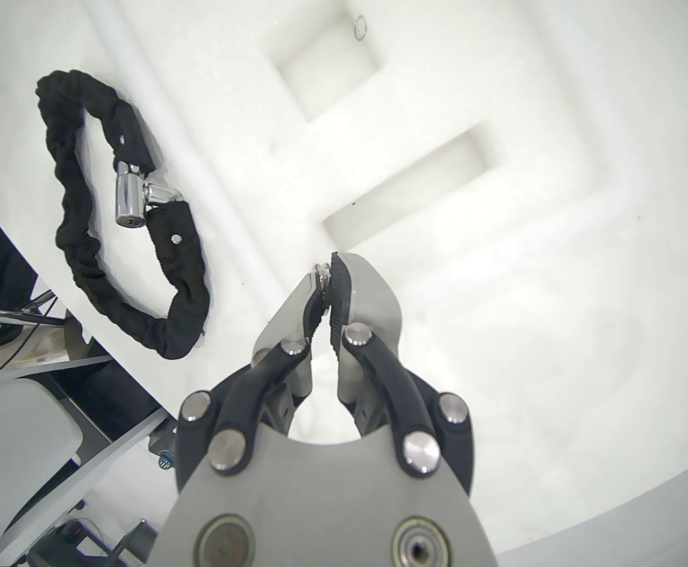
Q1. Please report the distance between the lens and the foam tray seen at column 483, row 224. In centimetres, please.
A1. 14.2 centimetres.

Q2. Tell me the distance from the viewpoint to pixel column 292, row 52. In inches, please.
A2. 5.4 inches.

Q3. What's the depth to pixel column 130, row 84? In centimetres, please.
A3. 19.0 centimetres.

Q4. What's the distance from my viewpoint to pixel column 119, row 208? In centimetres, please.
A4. 17.6 centimetres.

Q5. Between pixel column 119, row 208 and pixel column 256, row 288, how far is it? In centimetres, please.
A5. 11.1 centimetres.

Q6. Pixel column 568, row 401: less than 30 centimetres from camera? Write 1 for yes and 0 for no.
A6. 1

